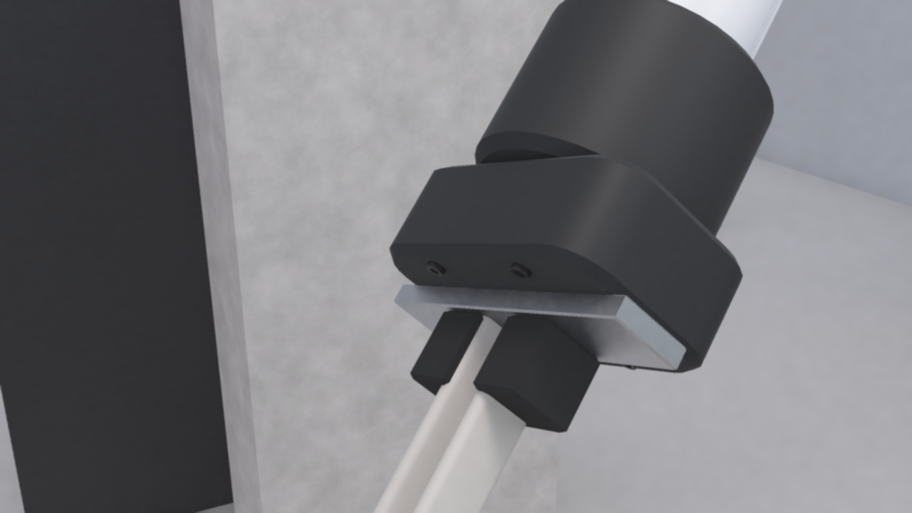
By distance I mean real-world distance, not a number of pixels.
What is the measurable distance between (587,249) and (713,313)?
39 mm

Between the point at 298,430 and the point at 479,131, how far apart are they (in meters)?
0.473

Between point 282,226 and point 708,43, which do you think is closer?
point 708,43

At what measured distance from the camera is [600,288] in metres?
0.285

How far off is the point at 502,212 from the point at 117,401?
186.9 centimetres

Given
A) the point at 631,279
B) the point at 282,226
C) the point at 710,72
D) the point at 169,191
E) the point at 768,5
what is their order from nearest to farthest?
1. the point at 631,279
2. the point at 710,72
3. the point at 768,5
4. the point at 282,226
5. the point at 169,191

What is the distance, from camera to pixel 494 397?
0.992 ft

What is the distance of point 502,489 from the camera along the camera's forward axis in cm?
198.6

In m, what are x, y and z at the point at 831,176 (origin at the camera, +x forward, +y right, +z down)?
(3.467, 0.984, -0.210)

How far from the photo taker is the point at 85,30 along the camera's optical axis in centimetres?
183.1

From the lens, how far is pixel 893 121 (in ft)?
10.764

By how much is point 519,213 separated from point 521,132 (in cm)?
2.3

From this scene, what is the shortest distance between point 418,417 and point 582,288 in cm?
159.5

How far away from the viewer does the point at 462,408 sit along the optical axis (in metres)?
0.316

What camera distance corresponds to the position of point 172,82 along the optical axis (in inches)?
75.17

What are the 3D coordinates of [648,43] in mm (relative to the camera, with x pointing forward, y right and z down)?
(312, 45, -50)

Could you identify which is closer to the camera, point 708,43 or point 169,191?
point 708,43

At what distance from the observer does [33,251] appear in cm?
192.5

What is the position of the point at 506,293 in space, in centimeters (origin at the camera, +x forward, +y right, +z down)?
(31.3, 1.2, 0.9)

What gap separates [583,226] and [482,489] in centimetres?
6.6

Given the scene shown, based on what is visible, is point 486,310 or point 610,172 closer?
point 610,172

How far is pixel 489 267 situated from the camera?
1.010 ft

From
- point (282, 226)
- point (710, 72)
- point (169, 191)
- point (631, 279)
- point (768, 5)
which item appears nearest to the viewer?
point (631, 279)
